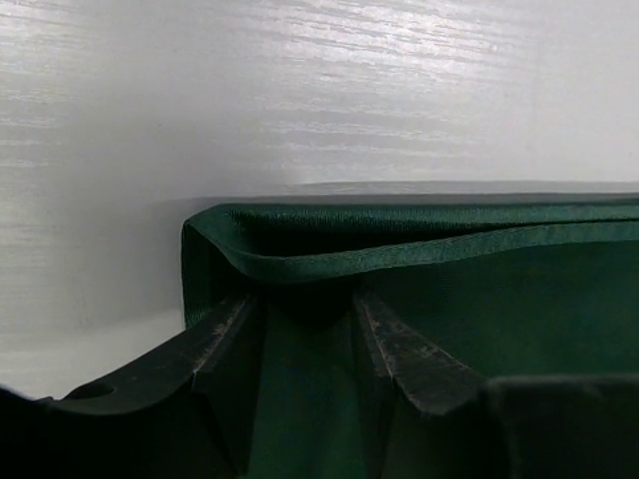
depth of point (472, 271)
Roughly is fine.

Approximately 176 millimeters.

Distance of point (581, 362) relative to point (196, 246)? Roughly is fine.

Straight line: 169 millimeters.

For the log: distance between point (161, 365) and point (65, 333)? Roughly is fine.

approx 71 millimeters

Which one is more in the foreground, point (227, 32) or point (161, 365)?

The closer one is point (161, 365).

